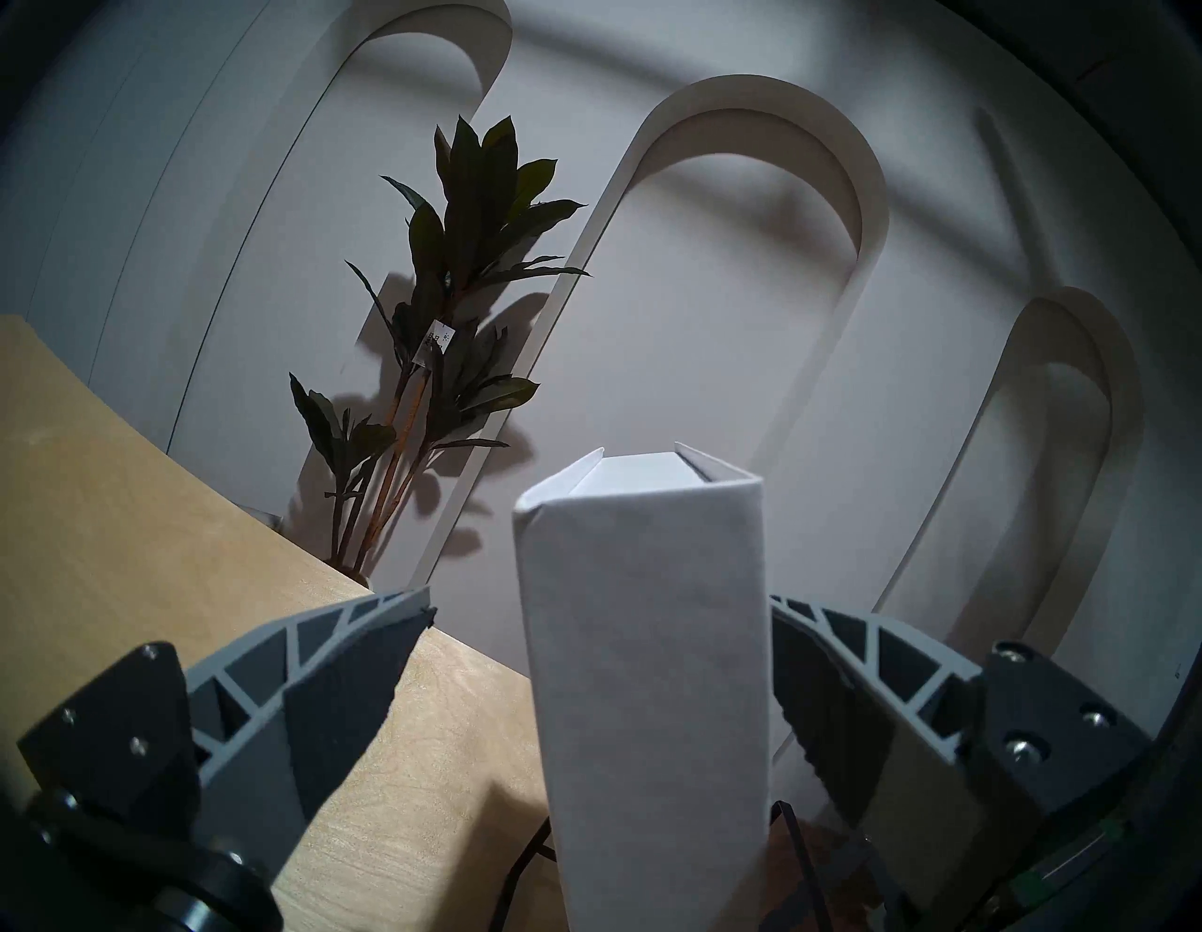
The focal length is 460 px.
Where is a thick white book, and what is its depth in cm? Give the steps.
Pixel: (640, 551)
Edges: (534, 696), (770, 683)
Span in the image = √((770 − 534)² + (696 − 683)²) = 236 px
Real span ≈ 3.9 cm
Distance = focal length × real span / span in the image = 460 × 3.9 / 236 = 7.6 cm
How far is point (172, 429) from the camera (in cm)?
165.9
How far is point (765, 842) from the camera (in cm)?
7.2
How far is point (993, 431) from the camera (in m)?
1.412
